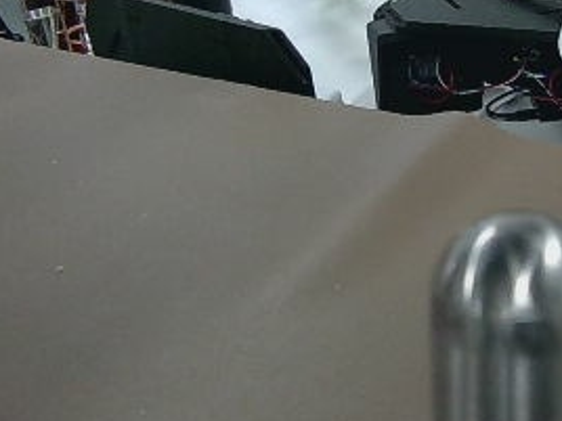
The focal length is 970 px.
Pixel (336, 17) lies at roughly 52.8 inches from the camera.
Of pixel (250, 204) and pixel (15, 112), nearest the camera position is pixel (250, 204).
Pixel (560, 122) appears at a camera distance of 37.2 inches.
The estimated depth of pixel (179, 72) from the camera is 41.1 inches.
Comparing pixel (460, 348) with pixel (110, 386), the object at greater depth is pixel (110, 386).
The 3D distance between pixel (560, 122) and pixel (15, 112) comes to 20.7 inches.
